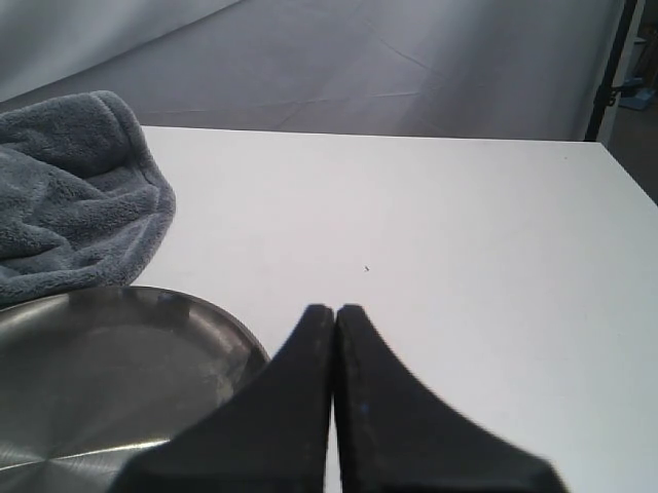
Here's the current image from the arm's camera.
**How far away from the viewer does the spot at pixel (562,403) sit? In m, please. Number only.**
0.316

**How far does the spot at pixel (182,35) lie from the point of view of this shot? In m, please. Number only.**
0.966

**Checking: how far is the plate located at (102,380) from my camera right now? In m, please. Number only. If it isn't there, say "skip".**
0.312

